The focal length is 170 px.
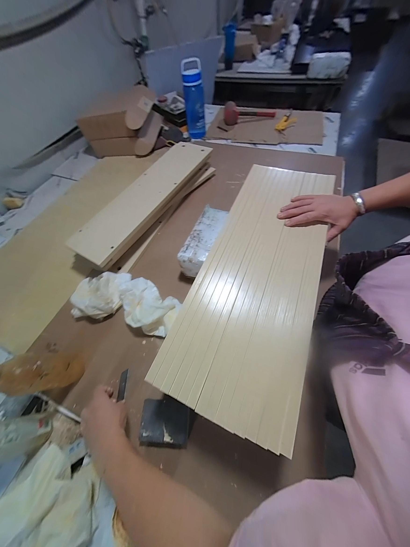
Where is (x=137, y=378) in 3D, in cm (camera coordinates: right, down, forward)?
(-16.4, 25.6, 42.7)

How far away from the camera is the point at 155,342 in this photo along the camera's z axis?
0.47m

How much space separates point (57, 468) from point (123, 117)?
1.21 meters

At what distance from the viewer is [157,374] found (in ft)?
0.94

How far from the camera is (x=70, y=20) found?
2.718 feet

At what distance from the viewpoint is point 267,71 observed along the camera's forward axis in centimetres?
166.8

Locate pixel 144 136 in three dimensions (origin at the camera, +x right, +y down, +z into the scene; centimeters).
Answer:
(-31.3, -70.7, 89.8)

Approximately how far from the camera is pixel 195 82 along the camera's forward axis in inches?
34.08

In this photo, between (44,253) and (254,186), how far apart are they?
820 mm

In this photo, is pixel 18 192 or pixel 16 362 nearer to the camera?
pixel 16 362

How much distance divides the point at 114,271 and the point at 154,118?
1.12 metres

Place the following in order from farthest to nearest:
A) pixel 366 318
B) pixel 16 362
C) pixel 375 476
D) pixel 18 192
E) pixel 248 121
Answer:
pixel 248 121 > pixel 18 192 > pixel 16 362 > pixel 366 318 > pixel 375 476

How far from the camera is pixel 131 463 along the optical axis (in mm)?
253

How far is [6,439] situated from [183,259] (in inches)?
19.29

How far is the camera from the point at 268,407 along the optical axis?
26.9 centimetres

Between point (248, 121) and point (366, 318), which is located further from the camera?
point (248, 121)

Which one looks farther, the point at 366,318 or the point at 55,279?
the point at 55,279

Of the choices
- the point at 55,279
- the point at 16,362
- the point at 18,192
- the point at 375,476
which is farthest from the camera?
the point at 18,192

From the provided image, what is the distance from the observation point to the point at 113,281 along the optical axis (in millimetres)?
515

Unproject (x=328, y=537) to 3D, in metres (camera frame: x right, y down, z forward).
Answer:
(0.095, 0.203, 0.134)

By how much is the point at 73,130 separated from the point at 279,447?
1441mm

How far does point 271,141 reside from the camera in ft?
3.24

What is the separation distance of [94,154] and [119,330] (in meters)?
1.12
